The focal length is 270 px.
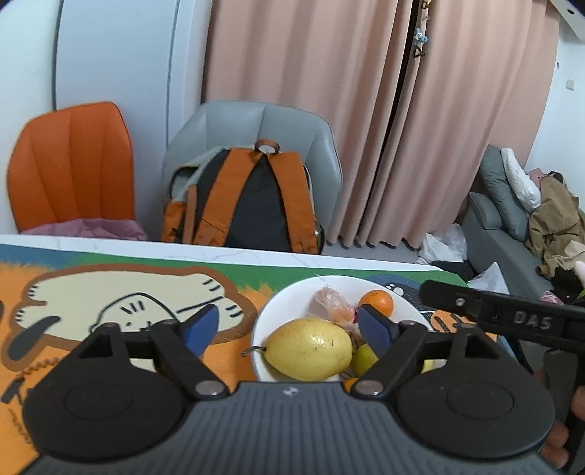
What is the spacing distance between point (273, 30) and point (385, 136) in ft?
2.73

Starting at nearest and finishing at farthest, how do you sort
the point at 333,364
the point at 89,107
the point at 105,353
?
the point at 105,353 < the point at 333,364 < the point at 89,107

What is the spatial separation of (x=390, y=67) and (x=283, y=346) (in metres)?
1.42

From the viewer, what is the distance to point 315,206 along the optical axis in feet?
2.21

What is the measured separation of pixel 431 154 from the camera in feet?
4.67

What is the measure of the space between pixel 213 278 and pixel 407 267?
1.035ft

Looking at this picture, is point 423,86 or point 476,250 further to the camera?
point 476,250

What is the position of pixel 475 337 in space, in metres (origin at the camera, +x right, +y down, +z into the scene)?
(0.067, 0.034, 0.077)

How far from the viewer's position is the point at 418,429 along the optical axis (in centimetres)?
4.2

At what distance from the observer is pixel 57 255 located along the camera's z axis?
0.31 meters

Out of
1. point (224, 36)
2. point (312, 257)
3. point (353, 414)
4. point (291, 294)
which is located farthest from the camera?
point (224, 36)

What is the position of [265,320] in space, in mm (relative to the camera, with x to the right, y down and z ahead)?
(-23, 75, 259)

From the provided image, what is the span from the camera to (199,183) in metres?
0.60

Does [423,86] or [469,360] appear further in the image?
[423,86]

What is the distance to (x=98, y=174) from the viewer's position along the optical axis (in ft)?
2.30

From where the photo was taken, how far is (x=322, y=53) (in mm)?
1072

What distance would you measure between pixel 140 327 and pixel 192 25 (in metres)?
0.89

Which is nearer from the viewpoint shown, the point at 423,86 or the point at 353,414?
the point at 353,414

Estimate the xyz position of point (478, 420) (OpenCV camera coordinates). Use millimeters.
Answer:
(42, 40, 40)

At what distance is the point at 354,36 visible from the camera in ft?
3.35

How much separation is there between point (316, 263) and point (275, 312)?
152 mm

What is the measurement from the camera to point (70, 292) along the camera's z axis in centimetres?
26.7

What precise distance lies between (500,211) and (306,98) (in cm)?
151.2
